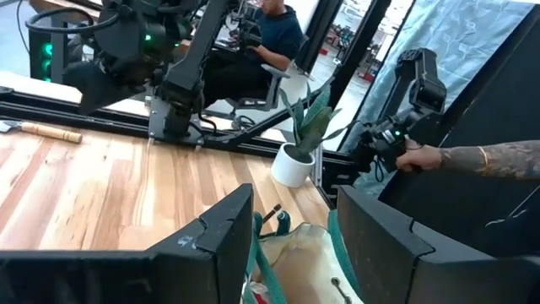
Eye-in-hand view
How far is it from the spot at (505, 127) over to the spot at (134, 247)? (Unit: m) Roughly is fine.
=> 1.89 m
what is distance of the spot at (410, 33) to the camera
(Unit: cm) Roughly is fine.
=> 233 cm
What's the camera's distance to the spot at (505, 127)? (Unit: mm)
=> 1503 mm
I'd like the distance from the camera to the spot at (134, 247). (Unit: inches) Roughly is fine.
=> 16 in
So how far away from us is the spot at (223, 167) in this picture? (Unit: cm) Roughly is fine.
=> 65 cm
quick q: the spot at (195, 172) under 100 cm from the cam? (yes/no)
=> yes
